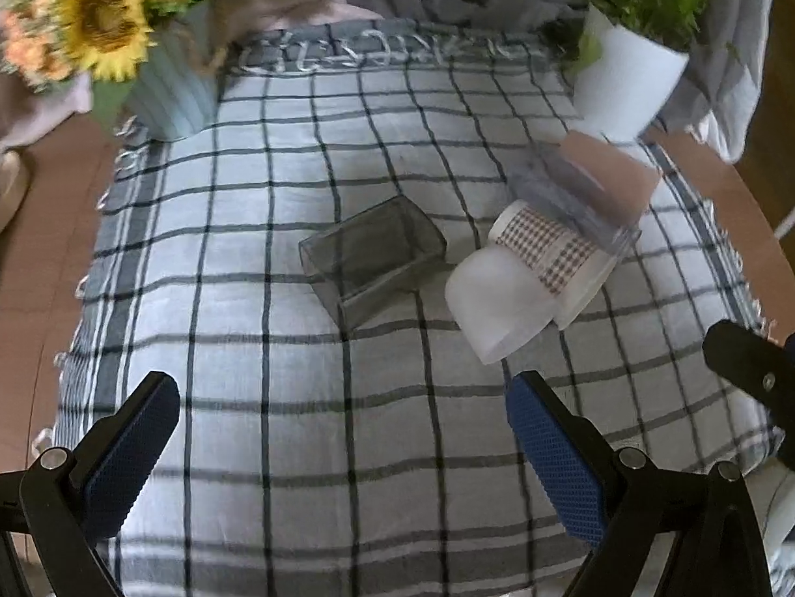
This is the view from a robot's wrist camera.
Which is at less depth: the white cup near (497, 300) or the grey cup near (374, 254)?
The white cup is in front.
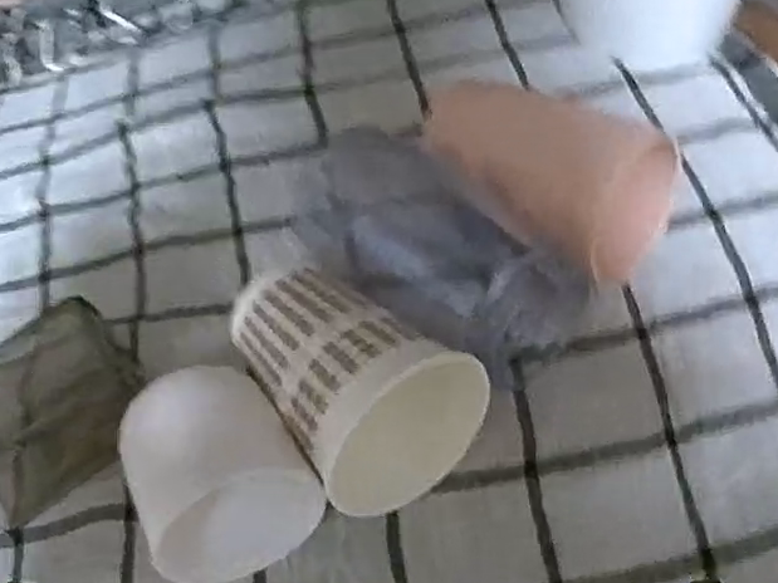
Which is at less depth: the white cup near (213, 478) or the pink cup near (564, 174)?
The white cup is in front.
